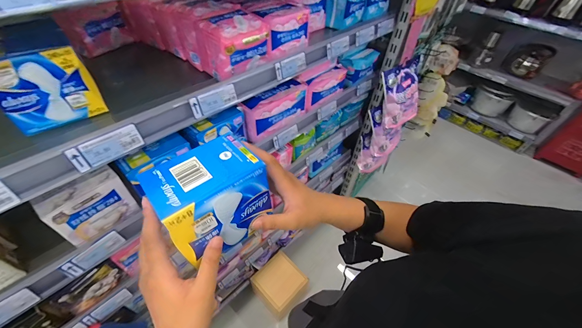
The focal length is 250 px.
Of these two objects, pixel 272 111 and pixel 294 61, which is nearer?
pixel 294 61

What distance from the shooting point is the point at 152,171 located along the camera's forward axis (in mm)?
252

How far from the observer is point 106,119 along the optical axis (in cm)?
42.0

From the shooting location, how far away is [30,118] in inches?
13.91

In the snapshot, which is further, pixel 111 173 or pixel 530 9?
pixel 530 9

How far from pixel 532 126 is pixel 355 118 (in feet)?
6.560

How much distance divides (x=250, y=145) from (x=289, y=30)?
0.354 m

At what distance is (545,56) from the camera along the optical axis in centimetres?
196.9

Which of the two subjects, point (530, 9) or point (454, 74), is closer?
point (530, 9)

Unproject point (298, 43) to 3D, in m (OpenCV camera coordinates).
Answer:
(0.018, -0.276, 0.569)

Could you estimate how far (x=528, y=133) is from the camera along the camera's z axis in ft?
7.052

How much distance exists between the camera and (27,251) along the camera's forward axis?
0.541 meters

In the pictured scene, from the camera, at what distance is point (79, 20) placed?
1.682ft

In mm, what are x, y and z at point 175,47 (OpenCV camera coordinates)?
(-254, -255, 550)

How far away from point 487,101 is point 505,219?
251.8 cm

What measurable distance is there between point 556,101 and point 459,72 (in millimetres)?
689

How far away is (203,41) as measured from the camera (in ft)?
1.478

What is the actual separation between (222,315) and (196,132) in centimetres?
116.0

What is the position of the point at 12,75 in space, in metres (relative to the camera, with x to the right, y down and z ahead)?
(-0.354, -0.113, 0.318)

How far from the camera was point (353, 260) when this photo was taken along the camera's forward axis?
0.352 m

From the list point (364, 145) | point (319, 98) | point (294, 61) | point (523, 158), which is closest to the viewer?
point (294, 61)

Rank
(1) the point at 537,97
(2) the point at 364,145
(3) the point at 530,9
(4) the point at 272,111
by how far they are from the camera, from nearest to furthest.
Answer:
1. (4) the point at 272,111
2. (2) the point at 364,145
3. (3) the point at 530,9
4. (1) the point at 537,97

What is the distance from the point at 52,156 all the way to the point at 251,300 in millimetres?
1283
